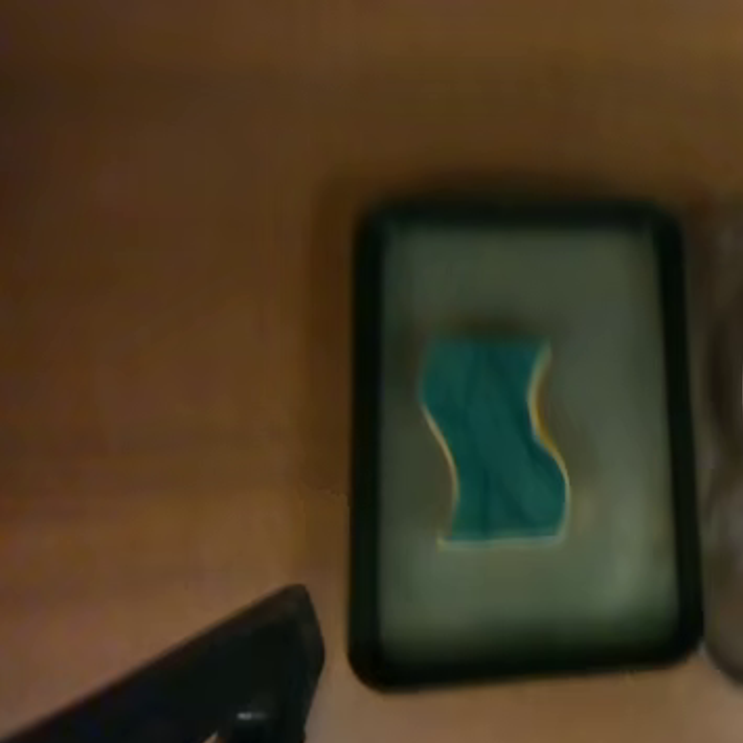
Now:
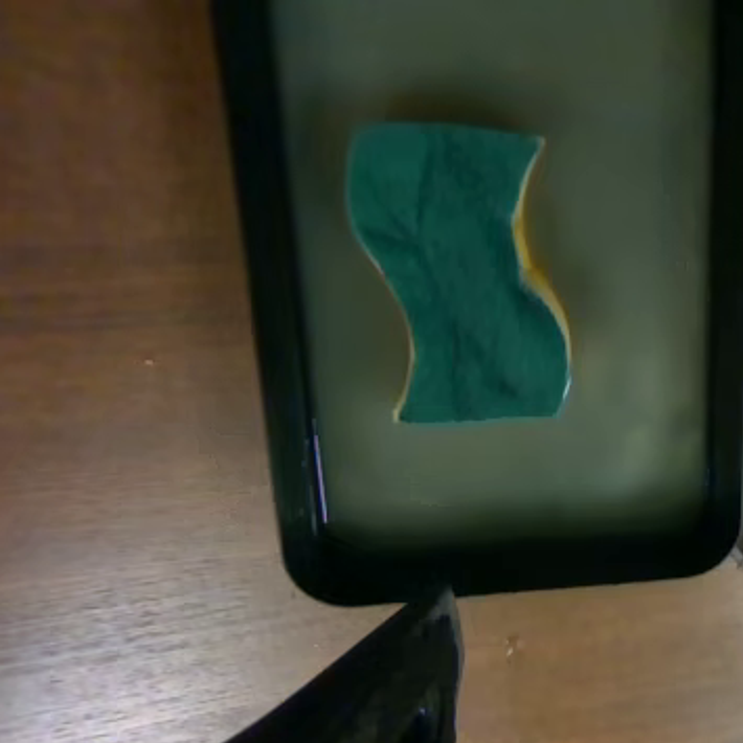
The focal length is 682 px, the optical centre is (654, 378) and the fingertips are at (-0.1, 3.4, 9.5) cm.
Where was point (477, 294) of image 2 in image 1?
[503, 450]
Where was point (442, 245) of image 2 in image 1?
[481, 419]
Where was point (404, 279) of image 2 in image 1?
[454, 441]
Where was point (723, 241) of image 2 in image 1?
[676, 413]
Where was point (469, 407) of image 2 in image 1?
[493, 527]
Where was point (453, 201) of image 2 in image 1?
[490, 390]
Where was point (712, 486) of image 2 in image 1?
[683, 600]
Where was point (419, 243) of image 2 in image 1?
[466, 418]
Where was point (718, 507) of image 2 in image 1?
[689, 616]
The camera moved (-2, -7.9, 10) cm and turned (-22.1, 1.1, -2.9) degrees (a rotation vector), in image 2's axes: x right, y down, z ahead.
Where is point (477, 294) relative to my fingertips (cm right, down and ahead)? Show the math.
Match in image 1: (503, 450)
Lens distortion: small
With the camera's turn undone = (503, 450) rotated by (22.1, -1.1, 2.9) degrees = (486, 173)
Shift in y = 173 - 294 = -121 px
Pixels from centre = 173 - 378 = -205 px
Depth = (focal length * move down - pixels from centre * move ahead) / shift = (682 * (-7.9) - (-205) * 10) / (-121) = (-5387.8 - (-2050)) / (-121) = -3337.8 / (-121) = 27.6 cm
Right of the camera = (x - centre x) * depth / focal length = (477 - 654) * 27.6 / 682 = -7.2 cm
Down from the camera = (y - centre y) * depth / focal length = (294 - 378) * 27.6 / 682 = -3.4 cm
From the fingertips = (right, down, depth) - fingertips = (-7.2, -3.4, 27.6) - (-0.1, 3.4, 9.5) = (-7.1, -6.8, 18.1) cm
Is that point where the fingertips would close? no
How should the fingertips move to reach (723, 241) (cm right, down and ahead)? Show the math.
Match in image 1: (676, 413)
Lens distortion: small
With the camera's turn undone = (676, 413) rotated by (22.1, -1.1, 2.9) degrees = (669, 142)
Shift in y = 142 - 241 = -99 px
Pixels from centre = 142 - 378 = -236 px
Depth = (focal length * move down - pixels from centre * move ahead) / shift = (682 * (-7.9) - (-236) * 10) / (-99) = (-5387.8 - (-2360)) / (-99) = -3027.8 / (-99) = 30.6 cm
Right of the camera = (x - centre x) * depth / focal length = (723 - 654) * 30.6 / 682 = 3.1 cm
Down from the camera = (y - centre y) * depth / focal length = (241 - 378) * 30.6 / 682 = -6.1 cm
From the fingertips = (right, down, depth) - fingertips = (3.1, -6.1, 30.6) - (-0.1, 3.4, 9.5) = (3.2, -9.5, 21.1) cm
Is that point where the fingertips would close? no
